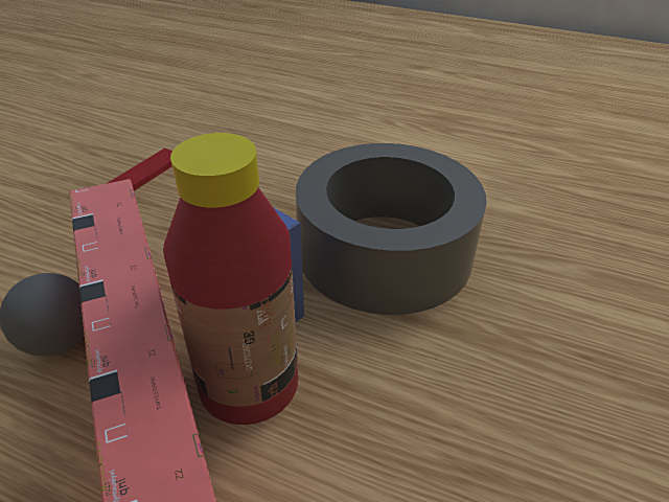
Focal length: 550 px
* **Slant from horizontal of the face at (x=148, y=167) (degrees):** 1 deg
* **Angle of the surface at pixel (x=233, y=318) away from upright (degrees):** 0 deg
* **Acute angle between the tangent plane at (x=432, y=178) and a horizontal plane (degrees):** 90 deg
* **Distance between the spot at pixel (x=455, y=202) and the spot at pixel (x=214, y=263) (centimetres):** 16.7 cm
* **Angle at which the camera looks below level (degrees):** 40 deg
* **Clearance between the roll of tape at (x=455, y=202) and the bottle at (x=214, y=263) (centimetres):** 4.6 cm
